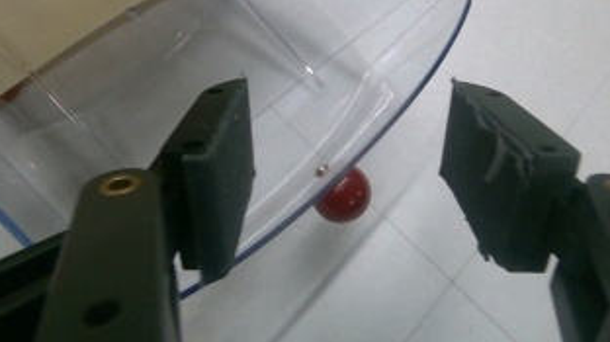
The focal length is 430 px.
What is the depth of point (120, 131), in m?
0.153
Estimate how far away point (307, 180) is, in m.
0.156
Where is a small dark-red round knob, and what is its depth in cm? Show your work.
Location: (343, 206)
Edges: (327, 219), (368, 180)
Size in the image = sqrt((368 - 327)^2 + (219 - 180)^2) = 57 px
Actual size: about 1.6 cm
Depth = focal length * actual size / size in the image = 430 * 1.6 / 57 = 12.1 cm
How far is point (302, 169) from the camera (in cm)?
15.8
